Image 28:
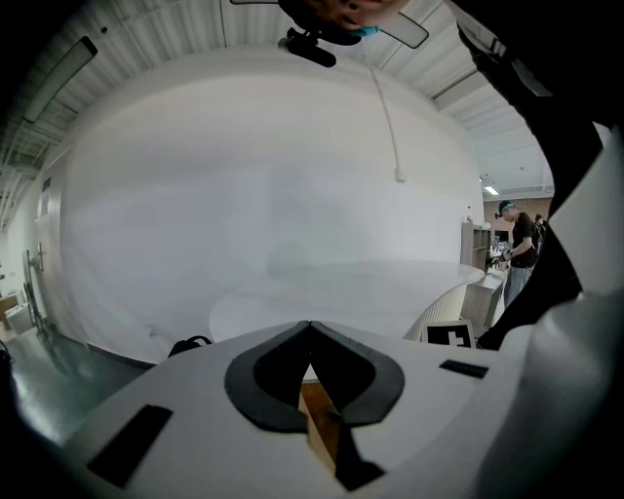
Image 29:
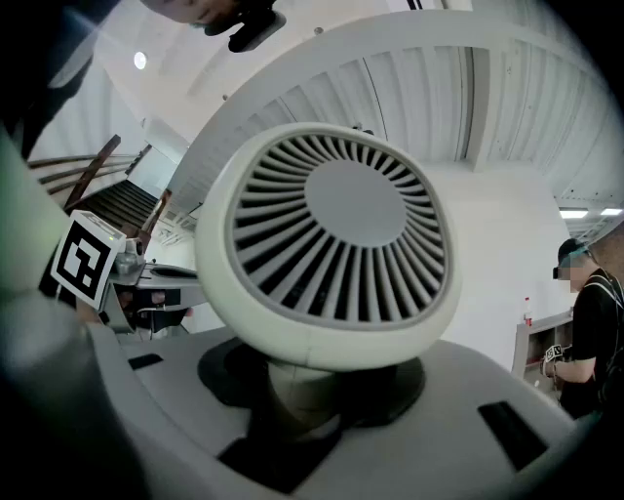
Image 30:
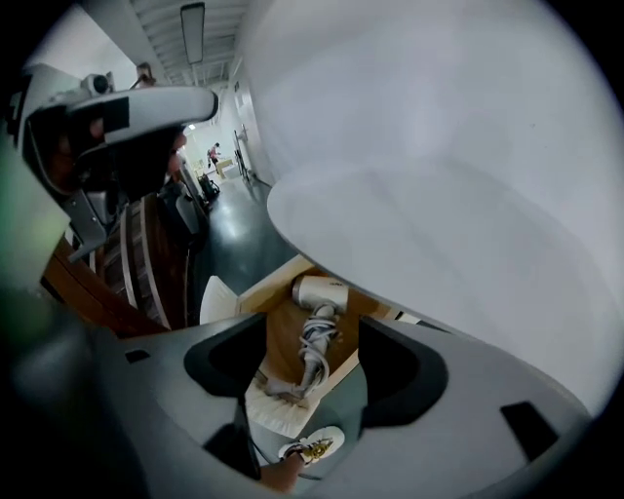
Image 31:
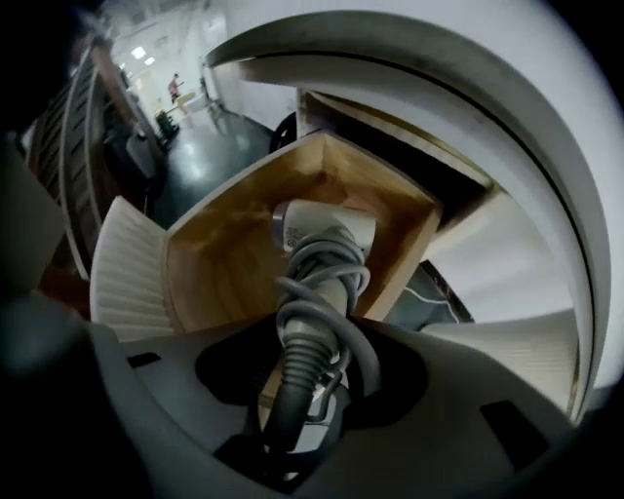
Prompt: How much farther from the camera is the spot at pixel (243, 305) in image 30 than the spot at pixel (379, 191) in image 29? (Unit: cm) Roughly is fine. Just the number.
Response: 19

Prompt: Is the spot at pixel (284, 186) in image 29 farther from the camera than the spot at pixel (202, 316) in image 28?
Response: No.

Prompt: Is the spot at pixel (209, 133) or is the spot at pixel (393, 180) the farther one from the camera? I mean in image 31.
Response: spot at pixel (209, 133)

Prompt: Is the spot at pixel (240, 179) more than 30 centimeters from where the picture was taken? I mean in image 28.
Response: Yes.

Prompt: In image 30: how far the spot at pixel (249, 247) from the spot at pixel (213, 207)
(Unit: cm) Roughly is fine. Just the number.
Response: 149

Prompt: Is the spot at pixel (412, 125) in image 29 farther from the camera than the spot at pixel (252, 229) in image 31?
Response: Yes.

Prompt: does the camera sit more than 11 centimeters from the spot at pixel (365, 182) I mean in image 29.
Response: No.

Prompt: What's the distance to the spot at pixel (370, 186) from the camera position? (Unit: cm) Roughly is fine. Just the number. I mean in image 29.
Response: 8

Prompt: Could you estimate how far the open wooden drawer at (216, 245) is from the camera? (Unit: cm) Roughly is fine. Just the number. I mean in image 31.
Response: 21

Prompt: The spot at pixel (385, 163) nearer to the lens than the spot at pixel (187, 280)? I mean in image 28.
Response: No.

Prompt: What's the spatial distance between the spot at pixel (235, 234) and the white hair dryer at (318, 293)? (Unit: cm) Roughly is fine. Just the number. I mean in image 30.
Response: 164

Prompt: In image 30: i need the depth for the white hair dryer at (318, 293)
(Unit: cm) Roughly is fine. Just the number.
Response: 31

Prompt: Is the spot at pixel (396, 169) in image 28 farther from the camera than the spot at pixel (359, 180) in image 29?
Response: Yes.

